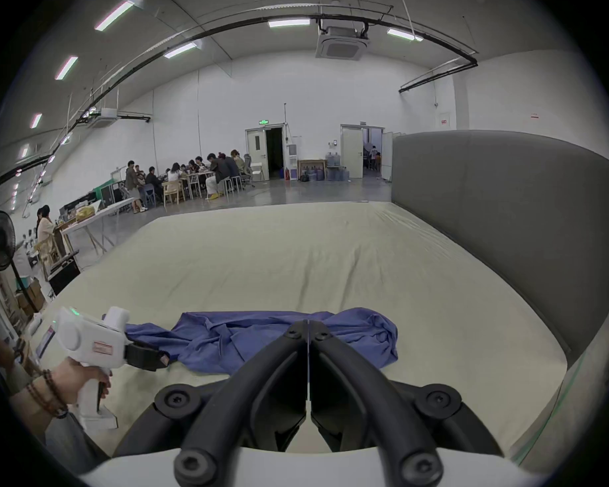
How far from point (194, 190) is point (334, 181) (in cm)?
464.5

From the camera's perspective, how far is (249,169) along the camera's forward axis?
5552 millimetres

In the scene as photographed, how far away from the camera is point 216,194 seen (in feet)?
14.926

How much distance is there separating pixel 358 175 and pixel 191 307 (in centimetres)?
756.5

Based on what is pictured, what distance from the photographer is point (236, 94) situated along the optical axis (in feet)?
17.854

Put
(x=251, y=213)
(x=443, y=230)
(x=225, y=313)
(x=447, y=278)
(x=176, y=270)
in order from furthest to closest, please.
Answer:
1. (x=251, y=213)
2. (x=443, y=230)
3. (x=176, y=270)
4. (x=447, y=278)
5. (x=225, y=313)

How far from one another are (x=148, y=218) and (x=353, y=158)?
7016 millimetres

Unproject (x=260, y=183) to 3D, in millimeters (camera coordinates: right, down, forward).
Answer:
(-1614, -2177, 6541)

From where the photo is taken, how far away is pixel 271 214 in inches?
45.11

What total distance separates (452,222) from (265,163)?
7.156m

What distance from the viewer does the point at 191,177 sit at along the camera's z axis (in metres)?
4.719

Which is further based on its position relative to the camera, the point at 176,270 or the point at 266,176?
the point at 266,176

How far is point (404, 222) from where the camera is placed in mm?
914

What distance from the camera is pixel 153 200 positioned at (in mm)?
4538

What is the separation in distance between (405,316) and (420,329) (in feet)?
0.169

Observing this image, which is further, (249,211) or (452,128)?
(452,128)

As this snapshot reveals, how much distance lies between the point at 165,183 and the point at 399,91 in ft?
29.398

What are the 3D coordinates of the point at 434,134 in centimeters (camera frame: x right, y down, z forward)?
(65.2, -55.5, 69.6)

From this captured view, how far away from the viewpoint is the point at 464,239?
61.4cm

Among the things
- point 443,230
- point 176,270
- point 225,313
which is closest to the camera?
point 225,313

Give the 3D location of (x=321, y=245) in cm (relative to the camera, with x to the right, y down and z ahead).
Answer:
(6.7, 0.8, 72.2)

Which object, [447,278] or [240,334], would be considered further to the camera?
[447,278]

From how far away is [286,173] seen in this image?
6.815 meters
